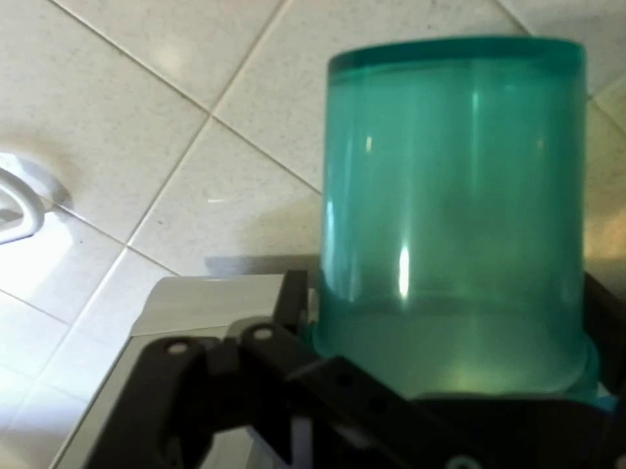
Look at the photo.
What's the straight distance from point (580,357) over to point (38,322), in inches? 13.8in
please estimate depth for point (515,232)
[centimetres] 11.8cm
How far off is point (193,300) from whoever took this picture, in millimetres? 240mm
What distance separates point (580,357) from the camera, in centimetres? 12.9cm
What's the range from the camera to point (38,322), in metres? 0.352m
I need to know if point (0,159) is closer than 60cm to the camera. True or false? true
